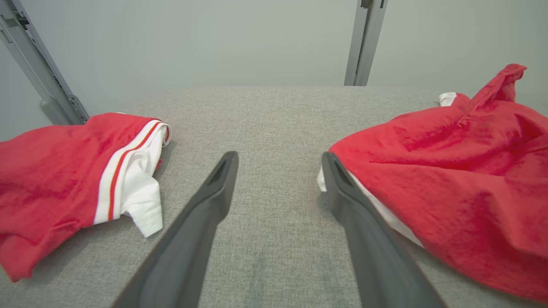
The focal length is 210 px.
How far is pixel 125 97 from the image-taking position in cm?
71.6

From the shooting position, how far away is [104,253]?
0.527 ft

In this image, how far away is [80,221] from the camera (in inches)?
6.06

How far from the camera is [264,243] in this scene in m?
0.163

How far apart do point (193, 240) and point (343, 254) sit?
0.415 feet

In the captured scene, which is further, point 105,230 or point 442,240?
point 105,230

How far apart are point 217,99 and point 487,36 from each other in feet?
2.551

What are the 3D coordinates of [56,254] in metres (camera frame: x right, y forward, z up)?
(-0.176, 0.160, -0.082)

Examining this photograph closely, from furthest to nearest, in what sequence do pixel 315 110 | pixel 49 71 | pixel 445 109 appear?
pixel 49 71
pixel 315 110
pixel 445 109

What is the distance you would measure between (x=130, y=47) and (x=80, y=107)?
343mm

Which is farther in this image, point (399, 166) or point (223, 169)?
point (399, 166)

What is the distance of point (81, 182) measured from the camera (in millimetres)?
164

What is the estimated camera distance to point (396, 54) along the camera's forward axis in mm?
600

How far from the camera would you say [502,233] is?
0.119 metres

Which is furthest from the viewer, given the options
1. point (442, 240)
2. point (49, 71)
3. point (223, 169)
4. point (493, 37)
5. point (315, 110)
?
point (49, 71)

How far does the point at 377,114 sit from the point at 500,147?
0.141 m

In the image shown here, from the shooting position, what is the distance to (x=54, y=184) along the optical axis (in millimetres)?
161

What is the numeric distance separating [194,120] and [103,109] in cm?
69.7

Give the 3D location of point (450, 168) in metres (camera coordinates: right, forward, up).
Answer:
(0.145, 0.169, -0.012)

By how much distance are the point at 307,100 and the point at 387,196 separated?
216mm

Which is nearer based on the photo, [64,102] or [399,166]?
[399,166]

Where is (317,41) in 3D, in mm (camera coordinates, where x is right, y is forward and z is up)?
(125, 587, 324)

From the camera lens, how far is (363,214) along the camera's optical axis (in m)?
0.068
